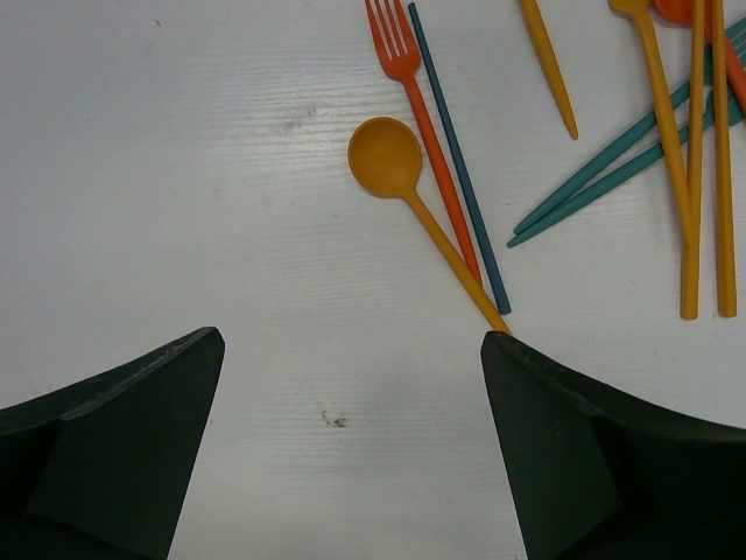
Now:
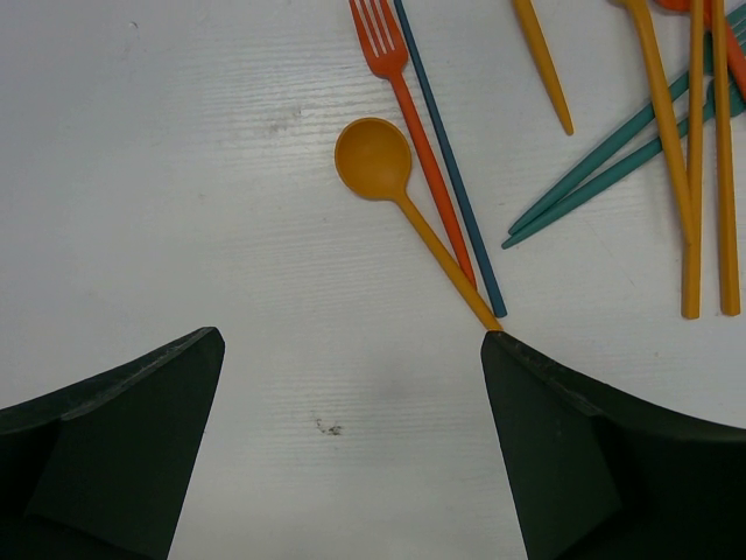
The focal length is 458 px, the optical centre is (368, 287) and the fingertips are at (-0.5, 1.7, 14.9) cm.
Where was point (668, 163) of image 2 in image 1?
[669, 169]
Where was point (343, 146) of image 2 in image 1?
[356, 144]
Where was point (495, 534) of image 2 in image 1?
[495, 530]
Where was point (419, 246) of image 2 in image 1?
[427, 243]
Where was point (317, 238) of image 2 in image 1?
[328, 233]
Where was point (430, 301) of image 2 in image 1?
[436, 297]
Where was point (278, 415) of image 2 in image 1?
[283, 407]
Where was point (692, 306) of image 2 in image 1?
[691, 307]
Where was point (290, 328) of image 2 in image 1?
[298, 321]
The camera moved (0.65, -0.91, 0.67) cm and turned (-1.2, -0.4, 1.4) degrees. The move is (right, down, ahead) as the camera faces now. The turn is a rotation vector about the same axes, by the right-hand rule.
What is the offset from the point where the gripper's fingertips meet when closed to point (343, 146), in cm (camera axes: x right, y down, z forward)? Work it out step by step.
Same point in image 1: (356, 144)
Lens distortion: small
With the camera's turn undone = (356, 144) rotated by (1.2, 0.4, -1.4) degrees = (355, 134)
Parallax in x = 355 − 343 = 12 px
Pixels from centre = 355 − 368 = -13 px
Depth = (focal length × move right − pixels from centre × move ahead) ÷ parallax = (458 × 0.65 − (-13) × 0.67) ÷ 12 = (297.7 − (-8.71)) ÷ 12 = 306.41 ÷ 12 = 25.5 cm
Right of the camera = (x − centre x) × depth ÷ focal length = (343 − 368) × 25.5 ÷ 458 = -1.4 cm
Down from the camera = (y − centre y) × depth ÷ focal length = (146 − 287) × 25.5 ÷ 458 = -7.9 cm
Offset = (right, down, depth) − fingertips = (-1.4, -7.9, 25.5) − (-0.5, 1.7, 14.9) = (-0.9, -9.6, 10.6) cm
Between the fingers? no
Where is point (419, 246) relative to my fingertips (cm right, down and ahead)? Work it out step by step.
Same point in image 1: (427, 243)
Lens distortion: small
With the camera's turn undone = (427, 243) rotated by (1.2, 0.4, -1.4) degrees = (429, 232)
Parallax in y = 232 − 246 = -14 px
Pixels from centre = 232 − 287 = -55 px
Depth = (focal length × move down − pixels from centre × move ahead) ÷ parallax = (458 × (-0.91) − (-55) × 0.67) ÷ (-14) = (-416.78 − (-36.85)) ÷ (-14) = -379.93 ÷ (-14) = 27.1 cm
Right of the camera = (x − centre x) × depth ÷ focal length = (419 − 368) × 27.1 ÷ 458 = 3.0 cm
Down from the camera = (y − centre y) × depth ÷ focal length = (246 − 287) × 27.1 ÷ 458 = -2.4 cm
Offset = (right, down, depth) − fingertips = (3.0, -2.4, 27.1) − (-0.5, 1.7, 14.9) = (3.5, -4.1, 12.2) cm
Between the fingers? no
